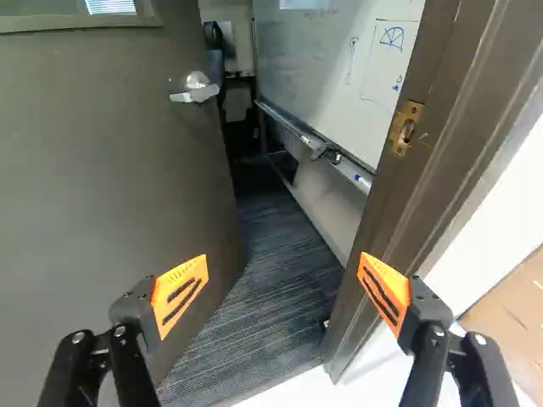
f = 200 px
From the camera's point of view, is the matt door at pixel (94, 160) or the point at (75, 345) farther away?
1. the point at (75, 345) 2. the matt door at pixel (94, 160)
2. the matt door at pixel (94, 160)

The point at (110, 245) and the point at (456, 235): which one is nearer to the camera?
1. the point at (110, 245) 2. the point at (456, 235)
2. the point at (456, 235)

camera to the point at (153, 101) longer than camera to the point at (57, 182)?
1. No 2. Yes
2. Yes

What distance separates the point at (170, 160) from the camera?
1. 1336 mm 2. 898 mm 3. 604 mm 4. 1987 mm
3. 604 mm

